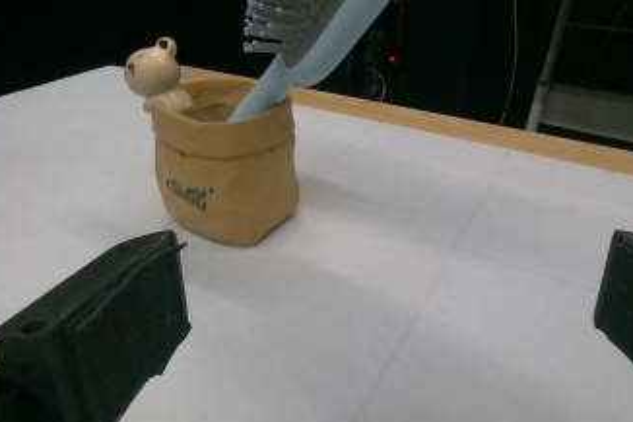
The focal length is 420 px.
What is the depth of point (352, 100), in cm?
49.6
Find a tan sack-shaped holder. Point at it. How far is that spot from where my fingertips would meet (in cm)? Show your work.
Where the fingertips would meet: at (387, 257), depth ≈ 11.2 cm
Tan sack-shaped holder: at (226, 160), depth ≈ 21.3 cm
Forward = object depth − fingertip depth = 21.3 − 11.2 = 10.1 cm
Right of the fingertips ≈ -7.3 cm
Down from the fingertips ≈ -4.3 cm
Straight-line distance = √(forward² + right² + down²) = √(10.1² + (-7.3)² + (-4.3)²) = 13.2 cm
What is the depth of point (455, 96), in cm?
164.0
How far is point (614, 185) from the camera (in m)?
0.306
